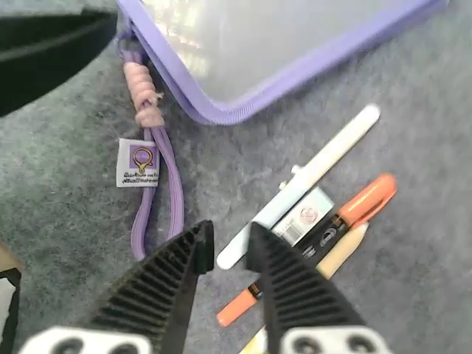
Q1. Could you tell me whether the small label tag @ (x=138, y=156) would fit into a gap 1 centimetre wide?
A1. nope

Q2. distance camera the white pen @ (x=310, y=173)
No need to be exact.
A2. 21 centimetres

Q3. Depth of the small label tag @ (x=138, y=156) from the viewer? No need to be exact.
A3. 22 centimetres

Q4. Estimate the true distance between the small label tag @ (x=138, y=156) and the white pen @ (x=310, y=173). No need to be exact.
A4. 11 centimetres

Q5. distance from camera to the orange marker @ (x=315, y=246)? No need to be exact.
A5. 20 centimetres

